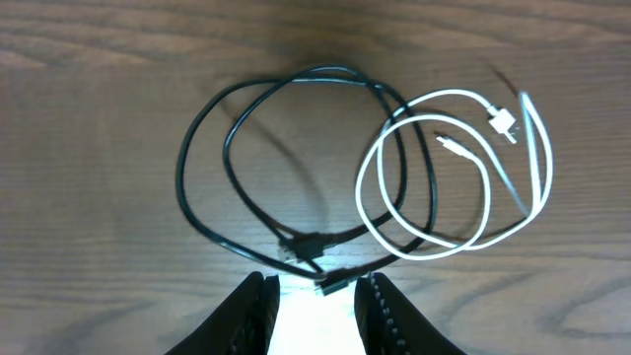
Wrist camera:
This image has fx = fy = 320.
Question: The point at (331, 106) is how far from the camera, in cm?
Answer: Roughly 24.1 centimetres.

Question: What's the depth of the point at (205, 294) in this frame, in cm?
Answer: Roughly 24.8 centimetres.

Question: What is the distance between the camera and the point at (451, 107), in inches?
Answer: Roughly 9.6 inches.

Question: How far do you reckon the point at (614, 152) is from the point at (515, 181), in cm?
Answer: Roughly 8.4 centimetres.

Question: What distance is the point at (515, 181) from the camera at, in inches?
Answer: Roughly 9.9 inches.

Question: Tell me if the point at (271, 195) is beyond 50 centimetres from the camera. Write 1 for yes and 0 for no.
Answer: 0

